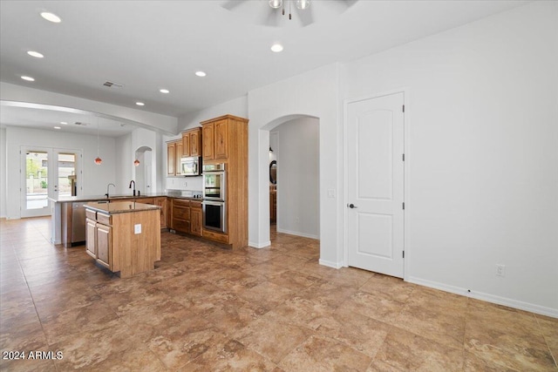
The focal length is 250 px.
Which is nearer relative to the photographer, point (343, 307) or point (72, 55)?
point (343, 307)

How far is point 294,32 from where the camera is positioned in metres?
3.07

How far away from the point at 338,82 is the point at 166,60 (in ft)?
8.63

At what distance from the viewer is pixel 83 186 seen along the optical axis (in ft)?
32.8

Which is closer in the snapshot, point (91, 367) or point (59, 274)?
point (91, 367)

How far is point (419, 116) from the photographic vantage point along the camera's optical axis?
3217mm

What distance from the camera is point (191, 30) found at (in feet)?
9.96

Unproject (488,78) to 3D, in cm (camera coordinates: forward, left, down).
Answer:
(277, -233, -119)

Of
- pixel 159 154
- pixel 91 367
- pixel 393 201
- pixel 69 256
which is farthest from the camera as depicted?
pixel 159 154

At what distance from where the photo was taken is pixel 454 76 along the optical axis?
2.97 meters

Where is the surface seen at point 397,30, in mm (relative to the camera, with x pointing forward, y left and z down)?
(3023, -1431, -1880)

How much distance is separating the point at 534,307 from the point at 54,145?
13.3 metres

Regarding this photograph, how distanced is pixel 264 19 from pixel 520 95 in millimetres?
2858

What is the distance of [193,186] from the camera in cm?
683

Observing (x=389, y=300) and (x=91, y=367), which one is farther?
(x=389, y=300)

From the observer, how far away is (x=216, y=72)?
4234 millimetres

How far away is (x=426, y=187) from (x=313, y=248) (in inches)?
96.3

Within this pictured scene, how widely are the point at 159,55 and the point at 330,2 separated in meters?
2.48

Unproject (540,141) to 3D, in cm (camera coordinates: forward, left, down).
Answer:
(251, -263, -45)

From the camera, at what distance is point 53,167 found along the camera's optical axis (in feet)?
30.8

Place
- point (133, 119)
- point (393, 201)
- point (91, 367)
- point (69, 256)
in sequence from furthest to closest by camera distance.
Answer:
point (133, 119), point (69, 256), point (393, 201), point (91, 367)

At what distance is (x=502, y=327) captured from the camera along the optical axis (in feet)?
7.53

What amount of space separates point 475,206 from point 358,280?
165 cm
